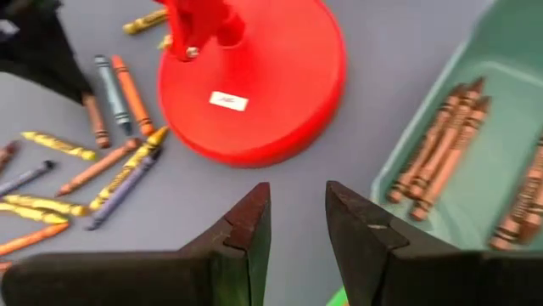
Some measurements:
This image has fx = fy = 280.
Work out where to send the fingers, relative to themselves, to reach the teal tray at (x=501, y=101). I need it in inches. A rough figure will do. Write numbers in words.
Answer: Right by five inches; up by one inch; forward by three inches.
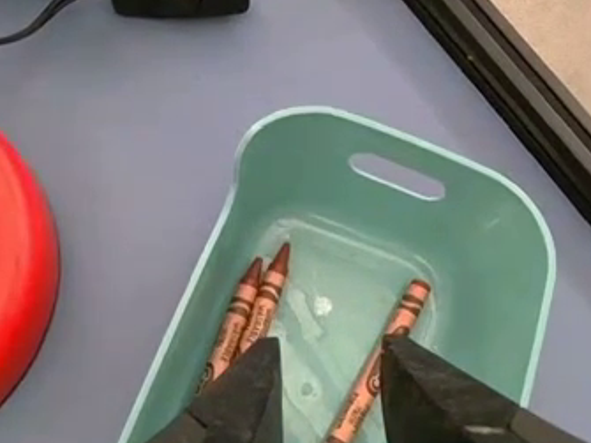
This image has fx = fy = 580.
Work out where to send the fingers, relative to themselves, to reach the teal tray at (x=487, y=207). I need it in inches. A rough figure will do. Write numbers in words.
Answer: Right by two inches; up by zero inches; forward by three inches.
